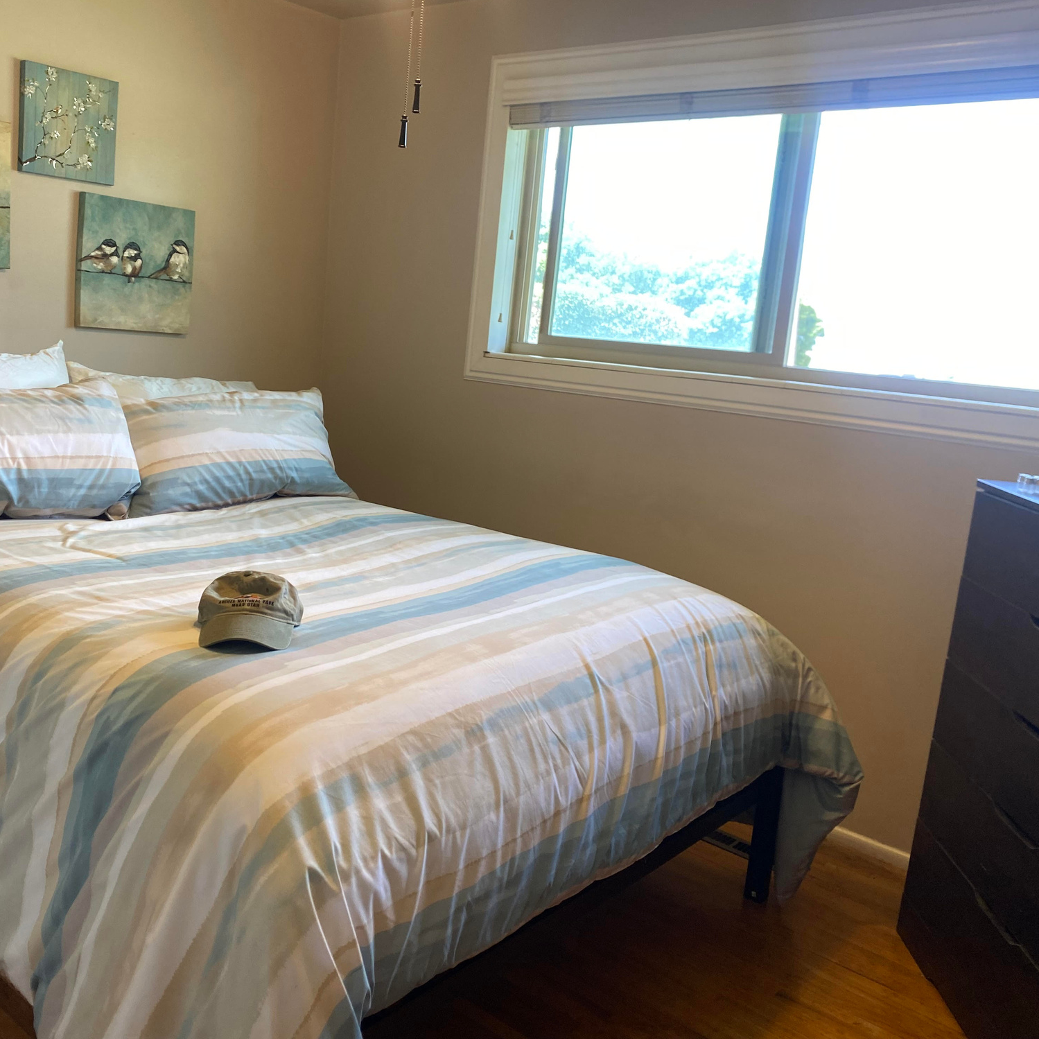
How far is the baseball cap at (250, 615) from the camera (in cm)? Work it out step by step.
Edge pixels: (198, 609), (303, 609)
Physical size: about 16.6 cm
Size in the image = 303 - 198 = 105 px
Focal length: about 990 px
Depth = focal length * physical size / size in the image = 990 * 16.6 / 105 = 156.5 cm
